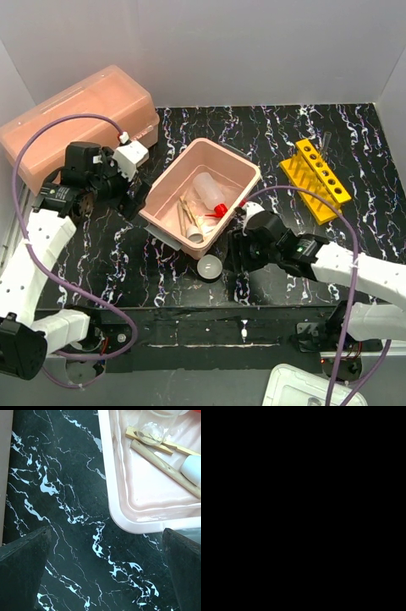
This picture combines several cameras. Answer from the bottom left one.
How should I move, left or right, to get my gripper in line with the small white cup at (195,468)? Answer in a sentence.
In this image, the small white cup at (195,468) sits on the gripper's right.
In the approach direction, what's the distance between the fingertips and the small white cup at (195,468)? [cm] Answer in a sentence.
Depth-wise, along the approach, the small white cup at (195,468) lies in front of the fingers by 15.1 cm.
